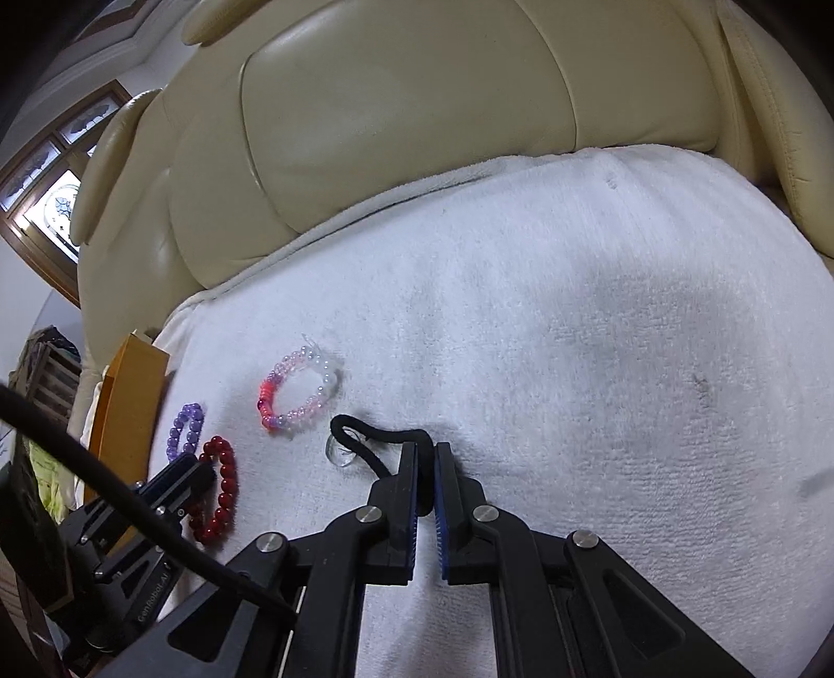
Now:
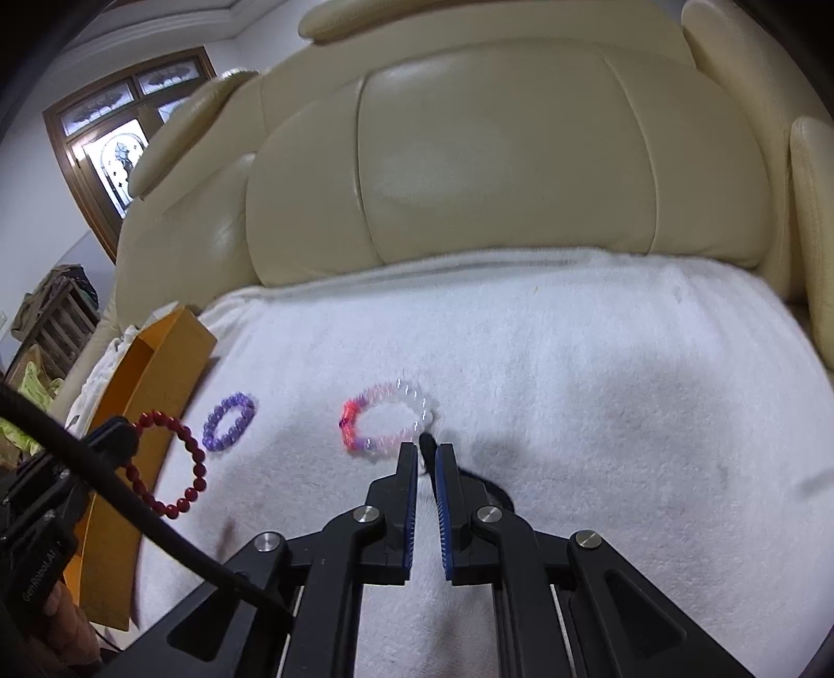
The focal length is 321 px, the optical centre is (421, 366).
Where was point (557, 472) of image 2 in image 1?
[472, 415]
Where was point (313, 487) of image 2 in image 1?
[246, 475]
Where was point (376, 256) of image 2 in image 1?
[287, 228]
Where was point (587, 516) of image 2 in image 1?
[516, 467]
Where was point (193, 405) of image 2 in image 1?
[160, 423]
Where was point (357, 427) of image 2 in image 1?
[274, 405]
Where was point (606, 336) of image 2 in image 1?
[523, 242]
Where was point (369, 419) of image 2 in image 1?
[285, 394]
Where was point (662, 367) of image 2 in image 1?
[599, 262]
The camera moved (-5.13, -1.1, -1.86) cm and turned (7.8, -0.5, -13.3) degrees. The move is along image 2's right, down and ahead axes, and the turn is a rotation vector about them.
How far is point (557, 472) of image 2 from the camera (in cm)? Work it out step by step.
Same point in image 1: (472, 415)
Lens distortion: too large to triangulate
Depth ≈ 13.9 cm
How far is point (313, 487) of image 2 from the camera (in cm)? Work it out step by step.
Same point in image 1: (246, 475)
Lens distortion: too large to triangulate
Depth ≈ 17.0 cm
